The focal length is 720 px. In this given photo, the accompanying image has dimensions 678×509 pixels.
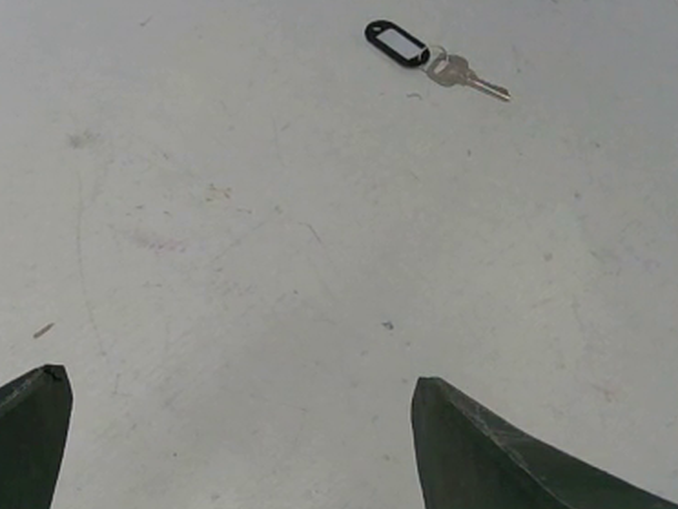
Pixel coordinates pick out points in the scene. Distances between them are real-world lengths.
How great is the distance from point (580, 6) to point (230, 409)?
0.34 m

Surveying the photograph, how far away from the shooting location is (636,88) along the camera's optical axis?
452 mm

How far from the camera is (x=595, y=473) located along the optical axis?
0.317ft

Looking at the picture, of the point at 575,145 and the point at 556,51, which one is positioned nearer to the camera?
the point at 575,145

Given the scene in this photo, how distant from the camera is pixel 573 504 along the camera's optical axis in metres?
0.08

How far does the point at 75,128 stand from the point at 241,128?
106 millimetres

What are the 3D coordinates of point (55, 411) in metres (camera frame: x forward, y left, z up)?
(0.135, 0.056, -0.031)

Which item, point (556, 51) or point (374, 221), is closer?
point (374, 221)

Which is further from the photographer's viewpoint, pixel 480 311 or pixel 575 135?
pixel 575 135

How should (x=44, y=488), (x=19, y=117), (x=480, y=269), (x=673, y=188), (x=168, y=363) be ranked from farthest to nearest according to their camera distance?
(x=19, y=117), (x=673, y=188), (x=480, y=269), (x=168, y=363), (x=44, y=488)

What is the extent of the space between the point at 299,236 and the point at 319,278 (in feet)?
0.10

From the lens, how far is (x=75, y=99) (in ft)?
1.49

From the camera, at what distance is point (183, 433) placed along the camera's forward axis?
34.5 centimetres

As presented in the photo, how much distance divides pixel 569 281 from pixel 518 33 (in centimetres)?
17.7

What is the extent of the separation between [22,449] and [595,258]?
339 millimetres

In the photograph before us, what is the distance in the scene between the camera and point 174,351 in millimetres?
367

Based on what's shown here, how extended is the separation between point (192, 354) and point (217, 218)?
0.08 meters

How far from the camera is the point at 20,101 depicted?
45.4 cm

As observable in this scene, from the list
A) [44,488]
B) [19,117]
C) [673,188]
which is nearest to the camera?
[44,488]

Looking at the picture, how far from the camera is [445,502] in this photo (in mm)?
121

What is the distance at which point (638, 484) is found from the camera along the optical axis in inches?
13.22

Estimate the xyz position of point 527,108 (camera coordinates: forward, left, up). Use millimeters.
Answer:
(446, -110, 86)

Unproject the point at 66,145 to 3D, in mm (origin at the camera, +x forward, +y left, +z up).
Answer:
(435, 170, 68)
